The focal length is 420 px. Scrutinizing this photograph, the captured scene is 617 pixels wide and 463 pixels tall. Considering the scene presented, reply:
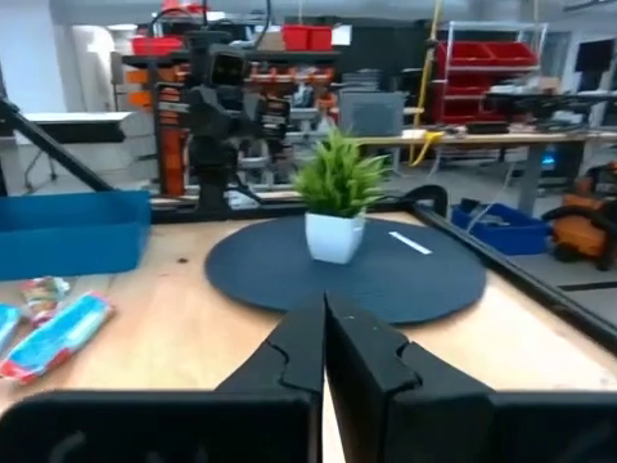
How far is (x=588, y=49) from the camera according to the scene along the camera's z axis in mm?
3693

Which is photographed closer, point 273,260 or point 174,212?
point 273,260

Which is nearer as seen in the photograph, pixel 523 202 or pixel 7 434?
pixel 7 434

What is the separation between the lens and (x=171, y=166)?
2.545 meters

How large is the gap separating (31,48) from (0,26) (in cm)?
30.5

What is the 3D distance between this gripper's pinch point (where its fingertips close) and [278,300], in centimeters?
36.1

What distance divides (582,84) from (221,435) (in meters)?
4.580

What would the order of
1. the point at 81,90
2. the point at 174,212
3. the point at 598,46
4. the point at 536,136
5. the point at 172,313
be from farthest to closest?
the point at 81,90 → the point at 598,46 → the point at 536,136 → the point at 174,212 → the point at 172,313

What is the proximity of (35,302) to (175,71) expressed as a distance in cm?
223.3

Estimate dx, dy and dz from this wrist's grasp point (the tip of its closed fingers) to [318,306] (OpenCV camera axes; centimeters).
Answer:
(-0.2, -0.2, -1.6)

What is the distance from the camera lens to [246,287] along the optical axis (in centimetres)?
49.7

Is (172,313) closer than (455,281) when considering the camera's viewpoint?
Yes

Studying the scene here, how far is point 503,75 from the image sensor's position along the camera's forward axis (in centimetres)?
477.5

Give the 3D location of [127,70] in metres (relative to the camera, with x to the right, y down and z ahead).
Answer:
(-1.179, -1.051, 2.642)

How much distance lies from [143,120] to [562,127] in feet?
9.711

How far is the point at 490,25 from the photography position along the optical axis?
15.905 ft

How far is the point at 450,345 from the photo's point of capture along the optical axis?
1.336ft

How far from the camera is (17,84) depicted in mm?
4050

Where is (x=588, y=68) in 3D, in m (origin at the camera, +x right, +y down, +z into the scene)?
(2.378, -1.388, 3.693)

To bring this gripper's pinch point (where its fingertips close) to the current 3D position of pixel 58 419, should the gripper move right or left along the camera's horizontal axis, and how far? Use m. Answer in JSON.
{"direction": "left", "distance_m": 0.025}

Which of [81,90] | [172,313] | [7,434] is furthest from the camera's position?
[81,90]

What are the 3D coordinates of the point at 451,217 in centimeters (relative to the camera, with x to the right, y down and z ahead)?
(103.7, -9.8, 310.7)

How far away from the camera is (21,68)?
401.7 centimetres

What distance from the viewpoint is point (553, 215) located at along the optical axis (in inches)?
110.60

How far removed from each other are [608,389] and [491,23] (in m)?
5.435

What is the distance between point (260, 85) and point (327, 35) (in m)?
0.462

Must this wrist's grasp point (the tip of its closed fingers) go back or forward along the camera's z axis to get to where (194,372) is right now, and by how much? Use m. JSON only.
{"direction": "forward", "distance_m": 0.250}
